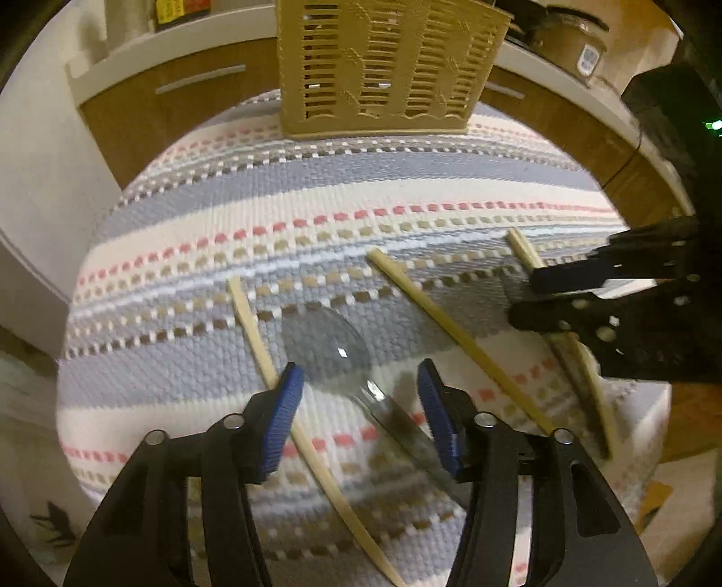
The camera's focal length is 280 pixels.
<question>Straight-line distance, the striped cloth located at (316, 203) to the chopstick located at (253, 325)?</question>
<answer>0.089 m.</answer>
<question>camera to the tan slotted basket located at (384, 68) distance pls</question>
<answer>0.152 m.</answer>
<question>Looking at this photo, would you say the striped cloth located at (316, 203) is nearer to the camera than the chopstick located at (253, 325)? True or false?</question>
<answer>False.</answer>
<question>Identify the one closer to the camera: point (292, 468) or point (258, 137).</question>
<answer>Point (292, 468).</answer>
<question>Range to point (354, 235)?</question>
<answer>0.164 m.</answer>
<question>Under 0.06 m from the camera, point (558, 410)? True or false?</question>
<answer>False.</answer>
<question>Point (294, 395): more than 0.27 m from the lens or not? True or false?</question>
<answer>False.</answer>
